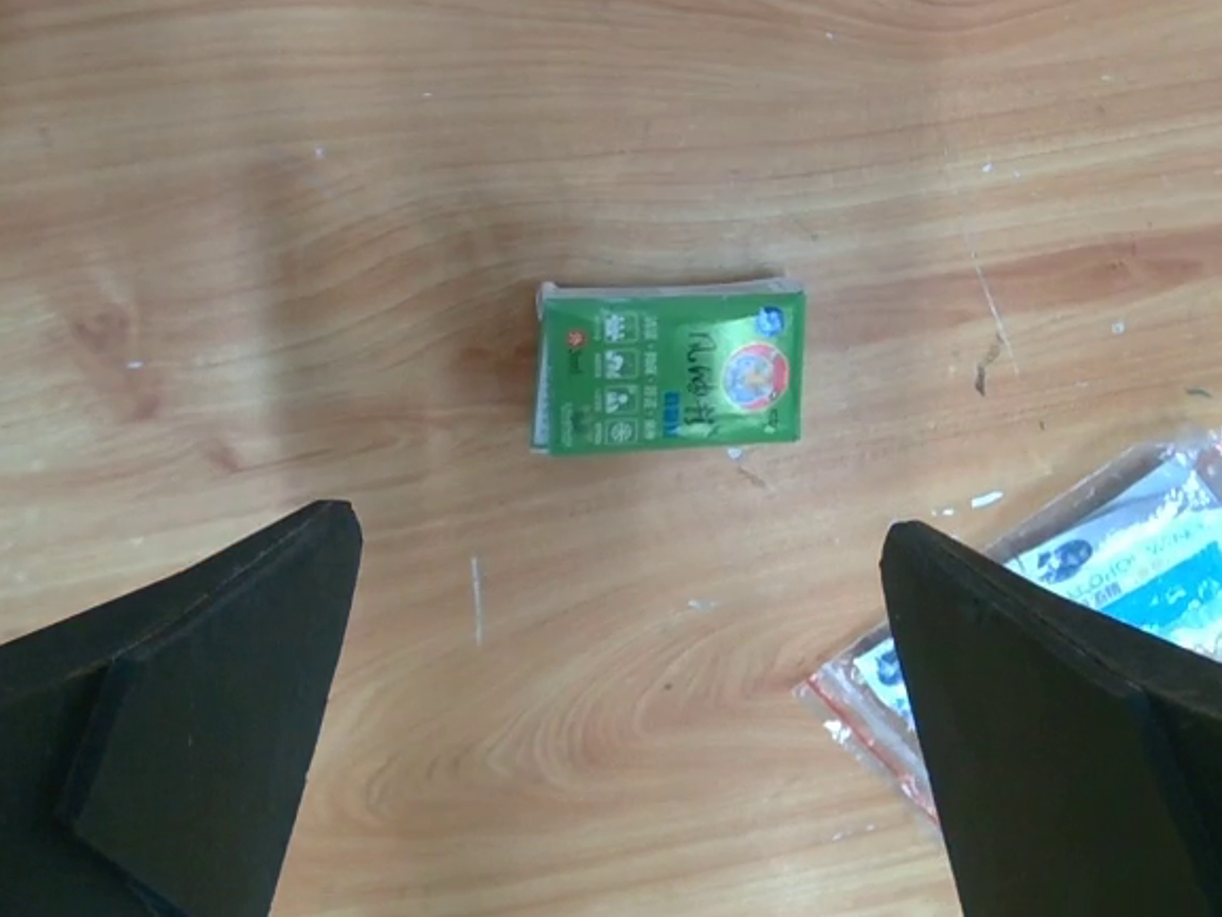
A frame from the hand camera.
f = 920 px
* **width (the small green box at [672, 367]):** 1.4in
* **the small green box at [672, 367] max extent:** 2.3in
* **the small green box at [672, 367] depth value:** 7.6in
